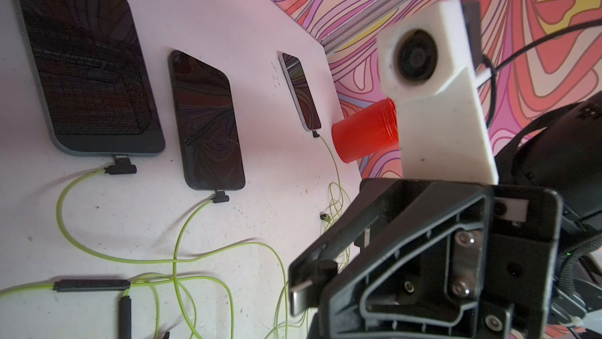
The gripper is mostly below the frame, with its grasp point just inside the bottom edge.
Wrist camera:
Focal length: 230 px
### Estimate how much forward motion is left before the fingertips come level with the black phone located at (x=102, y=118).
4.9 inches.

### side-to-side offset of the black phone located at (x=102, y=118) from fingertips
Left by 7.0 inches.

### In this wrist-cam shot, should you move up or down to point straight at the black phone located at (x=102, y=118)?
Up.

